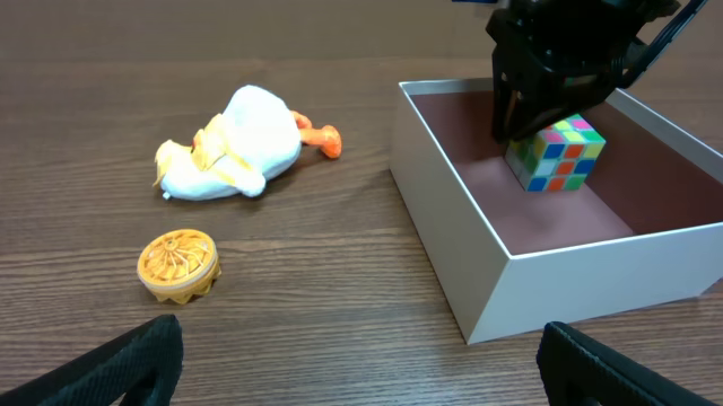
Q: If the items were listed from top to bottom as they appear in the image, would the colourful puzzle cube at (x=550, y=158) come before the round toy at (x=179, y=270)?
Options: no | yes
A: yes
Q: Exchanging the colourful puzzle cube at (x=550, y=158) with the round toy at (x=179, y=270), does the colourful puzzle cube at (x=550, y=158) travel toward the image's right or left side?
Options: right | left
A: left
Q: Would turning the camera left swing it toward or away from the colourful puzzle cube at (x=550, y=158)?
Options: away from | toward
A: away from
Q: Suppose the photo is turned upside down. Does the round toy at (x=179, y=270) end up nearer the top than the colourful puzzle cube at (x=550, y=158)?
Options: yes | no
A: yes
